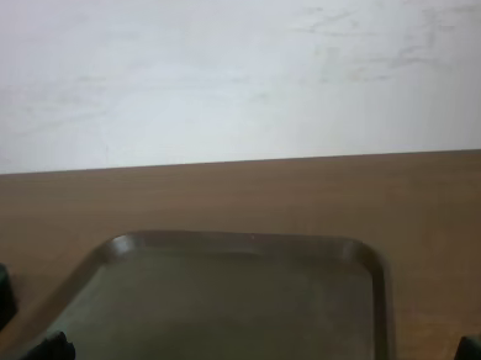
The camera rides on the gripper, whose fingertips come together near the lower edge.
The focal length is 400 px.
Seen from the wrist camera, the dark tray at (227,326) is offset from the fingertips by 2.9 centimeters to the left.
In camera coordinates, the dark tray at (227,326) has a depth of 33.3 centimeters.
